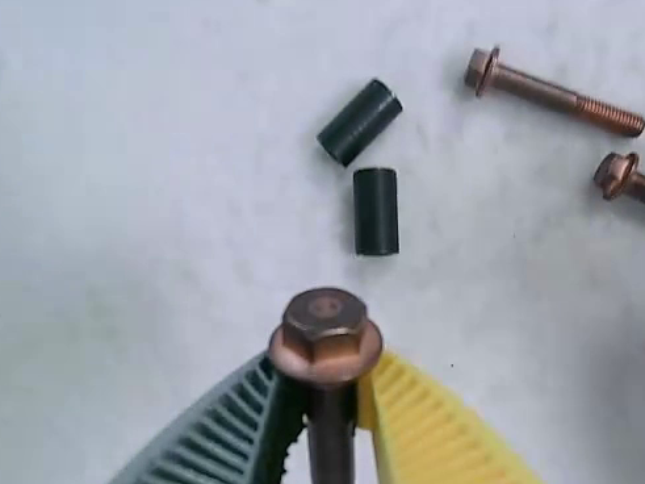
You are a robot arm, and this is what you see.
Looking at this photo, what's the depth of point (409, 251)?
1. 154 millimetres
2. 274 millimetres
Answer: 2.
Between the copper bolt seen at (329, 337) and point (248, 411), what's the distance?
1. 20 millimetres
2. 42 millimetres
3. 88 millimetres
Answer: 1.
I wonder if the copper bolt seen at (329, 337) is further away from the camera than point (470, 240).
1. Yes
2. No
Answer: 2.
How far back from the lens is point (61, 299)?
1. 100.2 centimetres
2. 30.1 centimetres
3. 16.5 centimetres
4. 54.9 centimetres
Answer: 2.
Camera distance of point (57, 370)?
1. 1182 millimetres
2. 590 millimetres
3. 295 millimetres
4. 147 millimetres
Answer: 3.
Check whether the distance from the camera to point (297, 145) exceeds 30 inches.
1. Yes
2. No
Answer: 2.
